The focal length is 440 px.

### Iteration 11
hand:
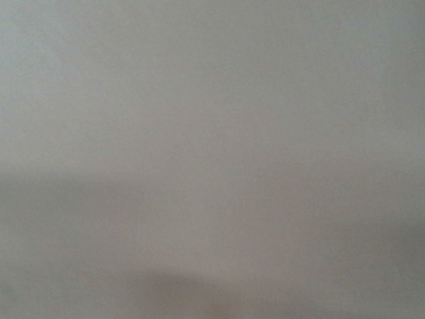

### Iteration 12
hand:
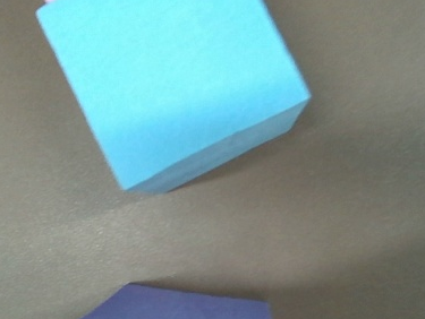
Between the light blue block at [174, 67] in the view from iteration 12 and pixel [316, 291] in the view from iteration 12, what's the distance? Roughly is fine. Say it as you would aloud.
Eleven centimetres.

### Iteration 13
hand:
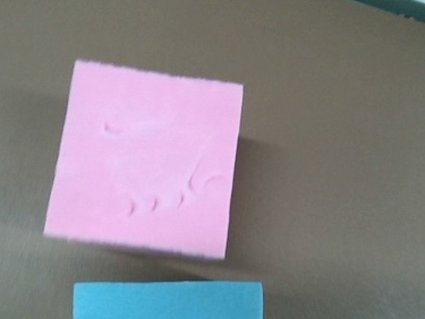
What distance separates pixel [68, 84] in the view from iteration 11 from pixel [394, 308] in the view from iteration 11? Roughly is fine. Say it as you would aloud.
Twenty-six centimetres.
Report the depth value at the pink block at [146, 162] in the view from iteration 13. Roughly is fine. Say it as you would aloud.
Fifteen centimetres.

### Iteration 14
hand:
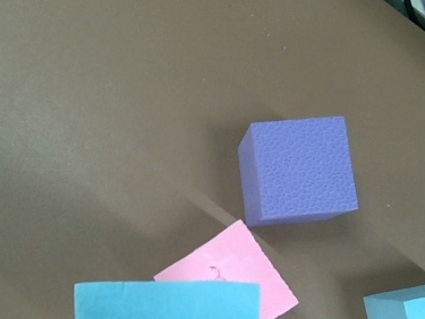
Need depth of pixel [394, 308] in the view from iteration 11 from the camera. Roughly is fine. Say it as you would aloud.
Twenty-nine centimetres.
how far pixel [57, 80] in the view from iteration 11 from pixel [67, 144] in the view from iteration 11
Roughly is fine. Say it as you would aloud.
Four centimetres.
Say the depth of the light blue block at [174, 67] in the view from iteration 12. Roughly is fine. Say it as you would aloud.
Thirteen centimetres.
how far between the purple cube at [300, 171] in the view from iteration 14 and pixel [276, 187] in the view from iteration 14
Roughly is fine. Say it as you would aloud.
Two centimetres.
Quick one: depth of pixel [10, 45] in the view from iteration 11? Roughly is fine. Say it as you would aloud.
Twenty-nine centimetres.
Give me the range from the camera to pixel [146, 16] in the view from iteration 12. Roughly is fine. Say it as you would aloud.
Thirteen centimetres.
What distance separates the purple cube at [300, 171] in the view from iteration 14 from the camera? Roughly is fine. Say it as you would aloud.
Twenty-seven centimetres.
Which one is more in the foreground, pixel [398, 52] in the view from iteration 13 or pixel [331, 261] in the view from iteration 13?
Pixel [331, 261] in the view from iteration 13.
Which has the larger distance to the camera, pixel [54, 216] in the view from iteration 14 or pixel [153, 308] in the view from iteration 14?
Pixel [54, 216] in the view from iteration 14.
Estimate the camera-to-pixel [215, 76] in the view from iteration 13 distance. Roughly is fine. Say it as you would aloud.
Twenty-three centimetres.
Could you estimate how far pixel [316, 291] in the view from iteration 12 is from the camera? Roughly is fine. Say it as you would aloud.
Seventeen centimetres.
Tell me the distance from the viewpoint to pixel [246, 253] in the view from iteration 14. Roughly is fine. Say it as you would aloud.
Twenty-six centimetres.
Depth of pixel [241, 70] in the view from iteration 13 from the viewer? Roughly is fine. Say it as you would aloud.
Twenty-three centimetres.
